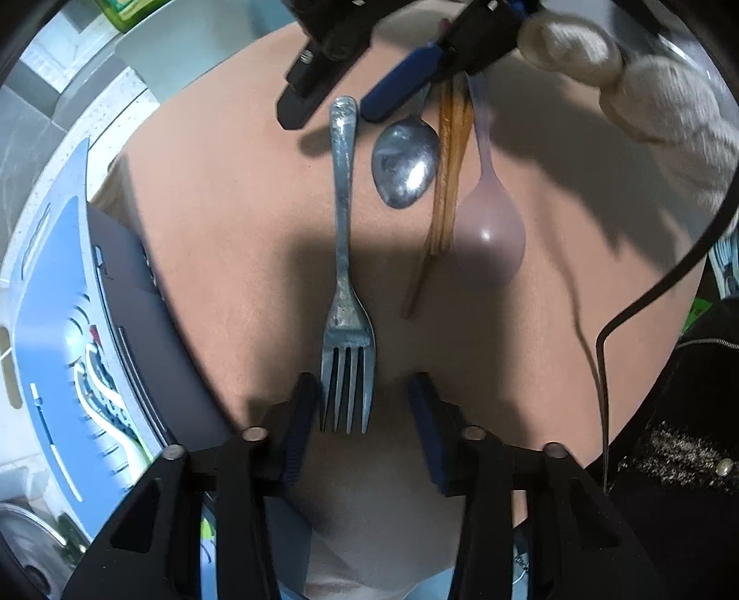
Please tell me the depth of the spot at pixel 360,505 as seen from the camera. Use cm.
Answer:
I'd estimate 13 cm.
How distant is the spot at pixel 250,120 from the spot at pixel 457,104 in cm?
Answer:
It comes to 13 cm.
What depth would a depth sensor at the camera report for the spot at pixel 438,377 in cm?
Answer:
The spot at pixel 438,377 sits about 13 cm away.
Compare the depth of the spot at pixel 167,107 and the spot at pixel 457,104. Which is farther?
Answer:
The spot at pixel 167,107 lies farther out.
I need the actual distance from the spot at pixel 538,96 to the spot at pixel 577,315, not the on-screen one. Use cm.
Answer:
It comes to 17 cm.
